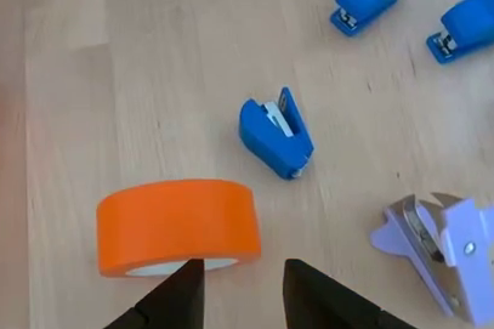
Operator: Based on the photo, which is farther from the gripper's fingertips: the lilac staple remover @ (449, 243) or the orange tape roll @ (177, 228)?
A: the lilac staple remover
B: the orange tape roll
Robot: A
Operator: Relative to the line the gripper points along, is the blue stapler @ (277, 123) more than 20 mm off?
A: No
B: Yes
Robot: B
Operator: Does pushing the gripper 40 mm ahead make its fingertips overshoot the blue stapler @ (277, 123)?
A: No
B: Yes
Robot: A
